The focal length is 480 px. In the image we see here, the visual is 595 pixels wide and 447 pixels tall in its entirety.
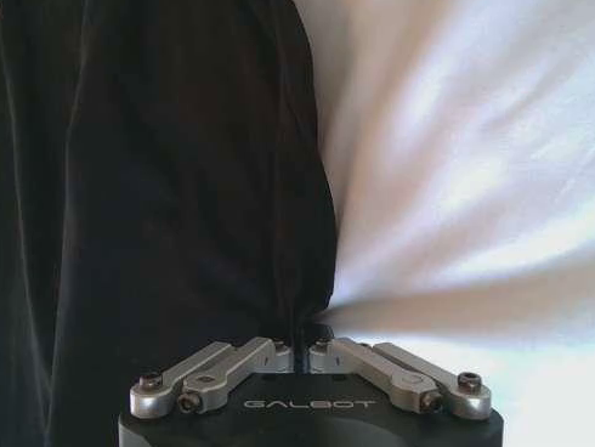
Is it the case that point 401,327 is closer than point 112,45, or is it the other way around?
point 401,327

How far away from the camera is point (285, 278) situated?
0.649ft

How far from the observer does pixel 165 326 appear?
231 millimetres

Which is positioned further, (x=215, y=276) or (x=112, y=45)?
(x=112, y=45)

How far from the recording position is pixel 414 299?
0.176 metres

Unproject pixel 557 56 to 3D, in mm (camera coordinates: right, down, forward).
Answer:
(81, -52, 151)

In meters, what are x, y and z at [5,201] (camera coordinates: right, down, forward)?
(-0.224, -0.017, 0.350)

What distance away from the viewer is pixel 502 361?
16.3 centimetres

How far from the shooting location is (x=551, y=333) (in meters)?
0.155

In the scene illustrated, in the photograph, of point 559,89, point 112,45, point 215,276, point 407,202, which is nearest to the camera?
point 559,89

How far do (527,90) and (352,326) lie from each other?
0.106 metres

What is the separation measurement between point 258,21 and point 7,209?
247 mm

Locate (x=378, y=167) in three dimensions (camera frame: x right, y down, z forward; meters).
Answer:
(0.031, -0.022, 0.185)

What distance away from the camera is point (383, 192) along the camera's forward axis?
0.183 metres

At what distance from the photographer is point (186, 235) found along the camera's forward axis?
23.4cm

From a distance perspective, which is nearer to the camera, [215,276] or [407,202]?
[407,202]

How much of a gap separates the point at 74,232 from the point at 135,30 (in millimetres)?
121

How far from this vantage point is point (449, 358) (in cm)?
17.1

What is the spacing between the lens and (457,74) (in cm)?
16.9

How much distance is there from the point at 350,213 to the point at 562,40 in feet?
0.297

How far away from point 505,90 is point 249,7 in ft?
0.452

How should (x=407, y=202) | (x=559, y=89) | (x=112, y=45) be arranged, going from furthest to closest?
(x=112, y=45)
(x=407, y=202)
(x=559, y=89)

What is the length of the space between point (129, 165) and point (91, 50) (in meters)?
0.077
